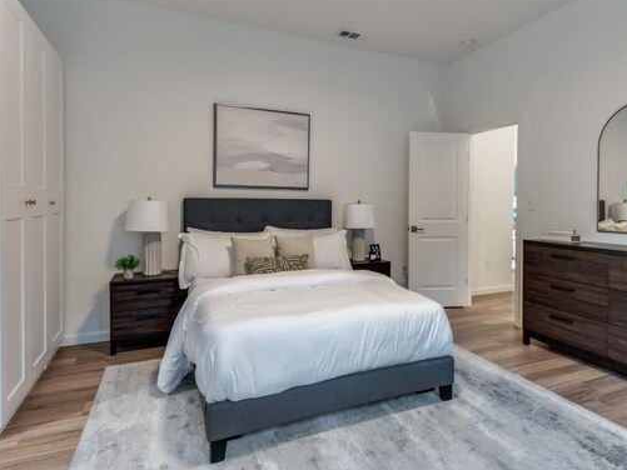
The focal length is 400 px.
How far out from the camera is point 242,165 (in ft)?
13.7

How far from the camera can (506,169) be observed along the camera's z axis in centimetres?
546

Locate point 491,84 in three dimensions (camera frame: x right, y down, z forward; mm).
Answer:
(2053, -1740, 4362)

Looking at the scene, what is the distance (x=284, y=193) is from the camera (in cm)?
437

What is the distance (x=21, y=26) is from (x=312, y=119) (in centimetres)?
264

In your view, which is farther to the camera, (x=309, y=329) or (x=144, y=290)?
(x=144, y=290)

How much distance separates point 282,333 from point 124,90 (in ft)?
9.67

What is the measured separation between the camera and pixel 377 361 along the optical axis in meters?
2.36

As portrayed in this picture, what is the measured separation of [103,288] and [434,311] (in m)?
3.00

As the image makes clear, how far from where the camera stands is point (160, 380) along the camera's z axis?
2.74 m

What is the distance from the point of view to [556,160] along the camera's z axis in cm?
366

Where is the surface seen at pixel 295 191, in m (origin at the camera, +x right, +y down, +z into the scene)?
(-0.19, -0.49, 4.42)

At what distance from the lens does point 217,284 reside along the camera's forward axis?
2.89 metres

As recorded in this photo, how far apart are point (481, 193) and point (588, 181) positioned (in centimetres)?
201

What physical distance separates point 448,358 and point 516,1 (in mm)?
3180

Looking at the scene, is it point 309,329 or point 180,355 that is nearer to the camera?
point 309,329

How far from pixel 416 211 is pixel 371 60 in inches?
75.6

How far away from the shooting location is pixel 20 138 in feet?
8.21

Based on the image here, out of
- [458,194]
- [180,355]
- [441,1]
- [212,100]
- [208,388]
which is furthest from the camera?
[458,194]

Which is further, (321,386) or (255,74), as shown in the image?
(255,74)

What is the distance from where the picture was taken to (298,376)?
85.4 inches

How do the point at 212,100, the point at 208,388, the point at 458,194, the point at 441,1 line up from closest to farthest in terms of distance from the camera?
the point at 208,388 → the point at 441,1 → the point at 212,100 → the point at 458,194

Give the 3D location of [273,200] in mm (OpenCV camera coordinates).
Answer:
(-409, -367, 4176)
